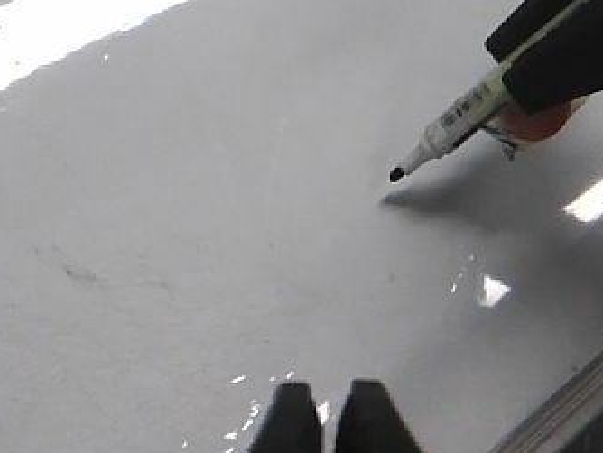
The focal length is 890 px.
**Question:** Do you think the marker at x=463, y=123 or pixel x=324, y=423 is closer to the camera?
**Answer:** pixel x=324, y=423

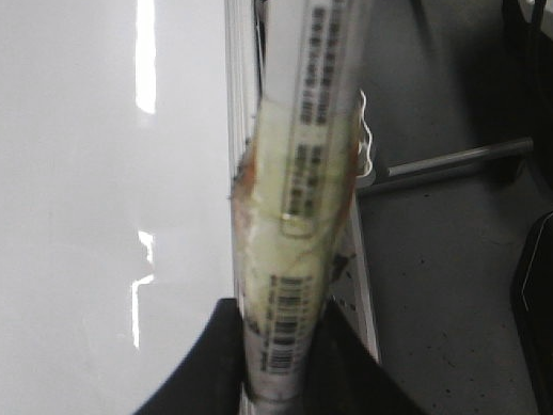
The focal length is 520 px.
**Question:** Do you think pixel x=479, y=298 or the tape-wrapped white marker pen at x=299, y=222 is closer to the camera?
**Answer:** the tape-wrapped white marker pen at x=299, y=222

